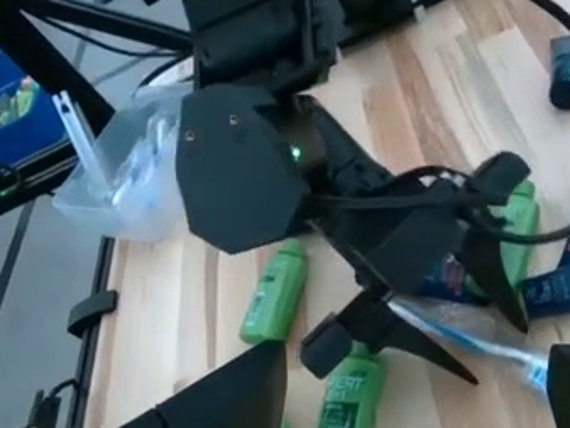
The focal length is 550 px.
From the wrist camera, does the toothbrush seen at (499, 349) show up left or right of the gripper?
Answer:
Right
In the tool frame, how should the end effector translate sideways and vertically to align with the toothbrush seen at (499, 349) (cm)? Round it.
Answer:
8 cm right; 12 cm down
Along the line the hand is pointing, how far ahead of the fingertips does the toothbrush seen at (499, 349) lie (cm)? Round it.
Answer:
23 cm
